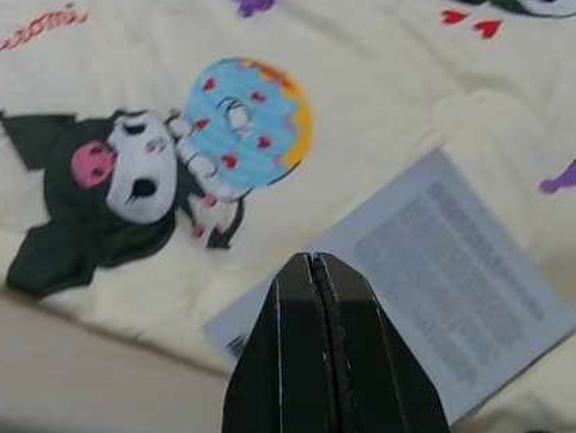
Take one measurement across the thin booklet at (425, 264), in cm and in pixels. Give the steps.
True size ≈ 14.0 cm
Endpoints: (371, 197), (515, 374)
Size in pixels = √((515 - 371)² + (374 - 197)²) = 228 px
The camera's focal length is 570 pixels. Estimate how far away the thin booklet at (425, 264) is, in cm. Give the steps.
Depth = focal length · true size / size in pixels = 570 · 14.0 / 228 = 35.0 cm
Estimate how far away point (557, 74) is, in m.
0.44
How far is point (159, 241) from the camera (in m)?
0.44
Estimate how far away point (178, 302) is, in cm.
41.5
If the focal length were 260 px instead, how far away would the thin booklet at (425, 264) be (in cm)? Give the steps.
Depth = focal length · true size / size in pixels = 260 · 14.0 / 228 = 16.0 cm
